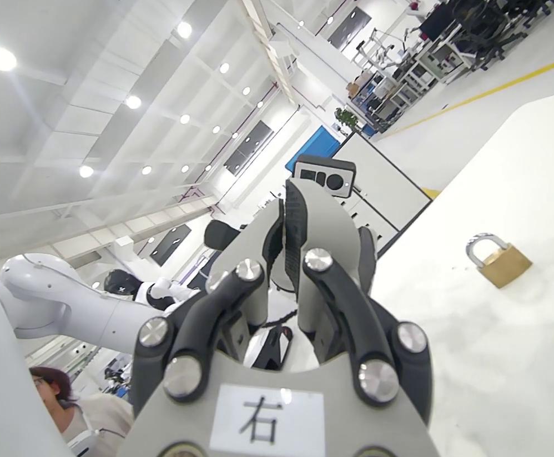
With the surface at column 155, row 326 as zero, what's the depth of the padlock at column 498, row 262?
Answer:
The distance from the camera to the padlock at column 498, row 262 exceeds that to the surface at column 155, row 326 by 0.20 m.
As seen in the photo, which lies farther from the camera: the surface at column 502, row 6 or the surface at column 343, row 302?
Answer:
Of the two, the surface at column 502, row 6 and the surface at column 343, row 302, the farther is the surface at column 502, row 6.
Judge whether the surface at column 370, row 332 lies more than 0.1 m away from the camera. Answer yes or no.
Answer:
No.
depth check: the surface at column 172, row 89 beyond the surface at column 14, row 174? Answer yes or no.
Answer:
Yes.
